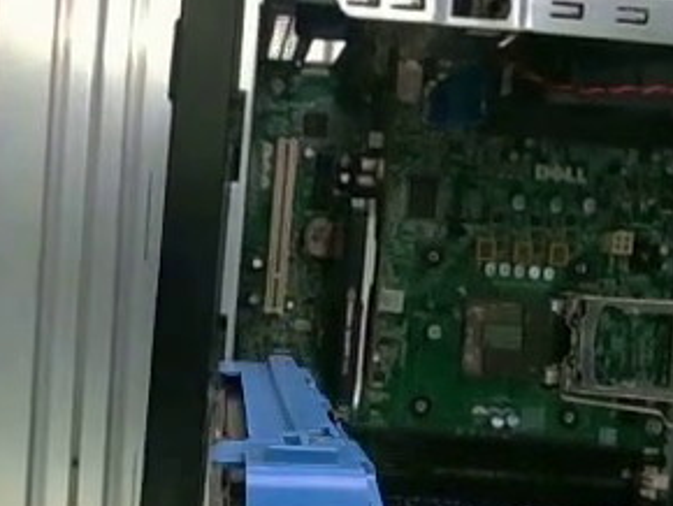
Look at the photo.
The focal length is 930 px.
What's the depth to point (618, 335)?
47.8 centimetres
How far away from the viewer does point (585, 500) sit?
47.1 centimetres
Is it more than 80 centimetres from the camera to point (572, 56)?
no
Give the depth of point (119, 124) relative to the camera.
46.9 centimetres
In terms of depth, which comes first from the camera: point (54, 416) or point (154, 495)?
point (154, 495)
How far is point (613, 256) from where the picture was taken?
47.9 centimetres
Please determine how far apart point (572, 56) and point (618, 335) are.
19.2 centimetres
